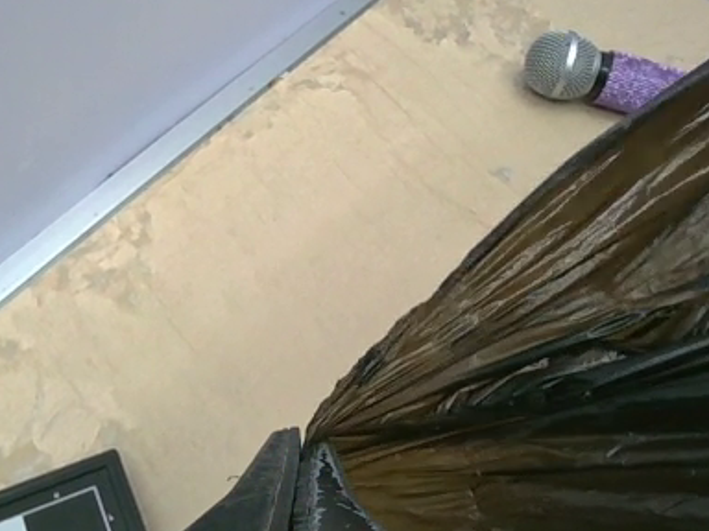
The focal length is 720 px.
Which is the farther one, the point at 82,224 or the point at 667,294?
the point at 82,224

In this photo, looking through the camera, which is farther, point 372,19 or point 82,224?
point 372,19

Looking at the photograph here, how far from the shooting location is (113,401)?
1.299ft

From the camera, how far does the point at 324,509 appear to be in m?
0.10

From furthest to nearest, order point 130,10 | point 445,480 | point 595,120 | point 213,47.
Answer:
point 595,120
point 213,47
point 130,10
point 445,480

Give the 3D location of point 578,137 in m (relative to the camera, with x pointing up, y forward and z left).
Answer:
(0.099, 0.575, -0.175)

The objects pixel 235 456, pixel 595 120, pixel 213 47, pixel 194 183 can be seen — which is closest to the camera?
pixel 235 456

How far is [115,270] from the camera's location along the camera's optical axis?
0.45m

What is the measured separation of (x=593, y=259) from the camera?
143 mm

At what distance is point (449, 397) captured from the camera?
0.444 ft

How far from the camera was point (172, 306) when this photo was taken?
43.6 cm

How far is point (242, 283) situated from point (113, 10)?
17.8 centimetres

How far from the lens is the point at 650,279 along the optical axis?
0.14 metres

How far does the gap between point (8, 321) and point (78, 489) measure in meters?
0.12

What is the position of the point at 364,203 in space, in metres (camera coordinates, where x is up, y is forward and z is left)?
(0.042, 0.505, -0.007)

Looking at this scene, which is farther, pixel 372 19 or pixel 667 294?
pixel 372 19

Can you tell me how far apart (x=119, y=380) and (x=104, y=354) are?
19mm

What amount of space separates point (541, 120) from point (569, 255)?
0.46 m

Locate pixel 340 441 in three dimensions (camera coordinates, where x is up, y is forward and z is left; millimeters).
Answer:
(-34, 136, 3)

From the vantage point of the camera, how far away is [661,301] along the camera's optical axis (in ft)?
0.45

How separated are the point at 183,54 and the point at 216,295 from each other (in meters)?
0.18

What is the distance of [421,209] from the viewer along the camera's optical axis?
51.0 centimetres

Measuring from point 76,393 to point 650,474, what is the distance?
0.34 m
